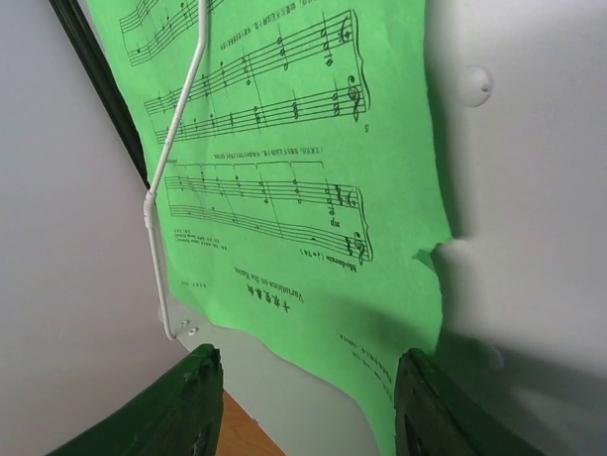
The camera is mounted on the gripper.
Compare the green sheet at pixel (287, 171) with pixel (212, 102): which one is closer to the camera? Tell me briefly.

The green sheet at pixel (287, 171) is closest.

Compare pixel (330, 56) with pixel (195, 201): which one is closer to the camera? Tell me briefly.

Pixel (330, 56) is closest.

Compare pixel (267, 10) with pixel (412, 89): which one is closer to the camera? Tell me briefly.

Pixel (412, 89) is closest.

Compare pixel (405, 231) with pixel (551, 148): which one is closer to the camera? Tell me briefly.

Pixel (551, 148) is closest.

Determine the distance from pixel (551, 148) to the green sheet at pixel (287, 171). No need to be exact. Tell me briefly.

Estimated: 8 cm.

Say how far pixel (195, 201) is from pixel (330, 56). No need to be exact. Tell me briefly.

It's about 13 cm.

